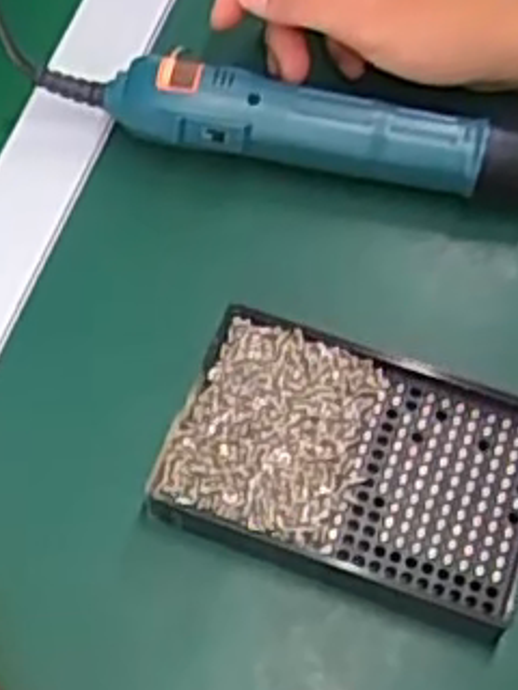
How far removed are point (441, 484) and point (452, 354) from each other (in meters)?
0.074

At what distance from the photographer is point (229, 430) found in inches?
17.86

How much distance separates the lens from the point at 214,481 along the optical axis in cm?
44.5

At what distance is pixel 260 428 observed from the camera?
0.456 m

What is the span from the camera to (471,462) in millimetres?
462

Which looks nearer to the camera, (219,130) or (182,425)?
(182,425)

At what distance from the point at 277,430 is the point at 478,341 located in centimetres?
10.8

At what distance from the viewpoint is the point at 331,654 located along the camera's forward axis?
44.1cm

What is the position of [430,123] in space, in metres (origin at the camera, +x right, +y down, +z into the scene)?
(0.071, -0.092, 0.511)

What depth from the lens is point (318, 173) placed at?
0.523 metres

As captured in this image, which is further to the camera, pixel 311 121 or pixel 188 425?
pixel 311 121

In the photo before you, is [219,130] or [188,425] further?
[219,130]

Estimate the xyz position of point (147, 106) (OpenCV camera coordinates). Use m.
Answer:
(-0.048, -0.102, 0.511)

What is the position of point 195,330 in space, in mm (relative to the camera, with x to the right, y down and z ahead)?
(-27, -6, 507)

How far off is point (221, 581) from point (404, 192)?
18.8cm

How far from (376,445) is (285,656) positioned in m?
0.087

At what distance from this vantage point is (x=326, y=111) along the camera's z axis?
50.9 cm

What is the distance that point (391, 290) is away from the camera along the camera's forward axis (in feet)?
1.715

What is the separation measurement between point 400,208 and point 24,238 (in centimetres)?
16.3

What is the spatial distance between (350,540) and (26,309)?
0.163 m

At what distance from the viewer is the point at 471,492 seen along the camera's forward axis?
1.499ft
